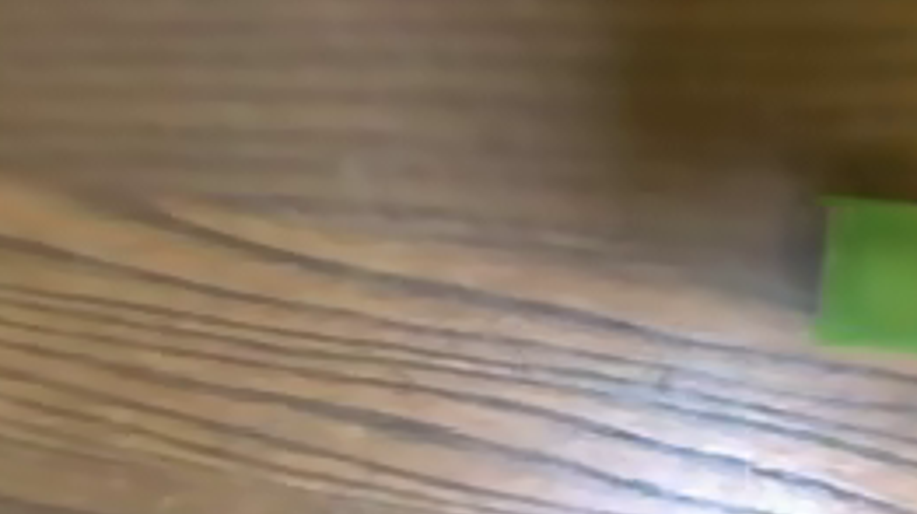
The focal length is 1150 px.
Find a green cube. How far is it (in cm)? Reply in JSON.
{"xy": [901, 270], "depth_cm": 20.8}
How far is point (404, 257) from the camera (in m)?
0.245
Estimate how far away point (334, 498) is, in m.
0.257
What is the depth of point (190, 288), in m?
0.254
